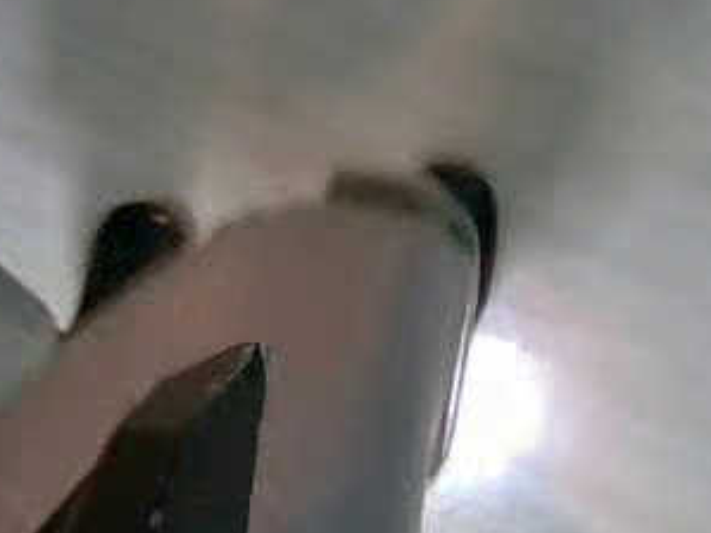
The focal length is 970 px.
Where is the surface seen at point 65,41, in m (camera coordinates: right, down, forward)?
(-0.176, -0.139, 0.615)

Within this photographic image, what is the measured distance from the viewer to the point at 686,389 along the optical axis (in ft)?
1.857

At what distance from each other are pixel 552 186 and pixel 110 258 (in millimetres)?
273

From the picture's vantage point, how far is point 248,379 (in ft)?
0.359

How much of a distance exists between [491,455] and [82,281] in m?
0.272

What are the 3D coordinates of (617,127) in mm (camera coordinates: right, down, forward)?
(158, -84, 564)

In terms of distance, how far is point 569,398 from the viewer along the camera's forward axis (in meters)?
0.575

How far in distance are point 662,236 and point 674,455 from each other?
0.135 metres

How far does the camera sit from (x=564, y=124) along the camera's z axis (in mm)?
570

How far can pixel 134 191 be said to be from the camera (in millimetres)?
611

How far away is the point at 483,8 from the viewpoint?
0.575 meters

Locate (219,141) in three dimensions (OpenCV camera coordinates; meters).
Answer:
(-0.081, -0.077, 0.603)

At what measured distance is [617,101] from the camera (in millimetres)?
563

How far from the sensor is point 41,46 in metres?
0.617

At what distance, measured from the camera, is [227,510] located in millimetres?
99
